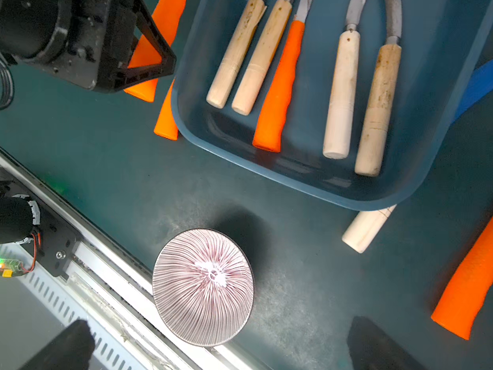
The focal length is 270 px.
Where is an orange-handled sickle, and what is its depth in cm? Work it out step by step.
Location: (267, 138)
Edges: (265, 150), (292, 22)
Apparent span = √((292 - 265)² + (150 - 22)²) = 131 px
True span ≈ 14.7 cm
Depth = focal length · true span / apparent span = 270 · 14.7 / 131 = 30.3 cm
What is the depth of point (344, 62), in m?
0.280
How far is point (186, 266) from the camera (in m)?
0.313
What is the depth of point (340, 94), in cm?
27.6
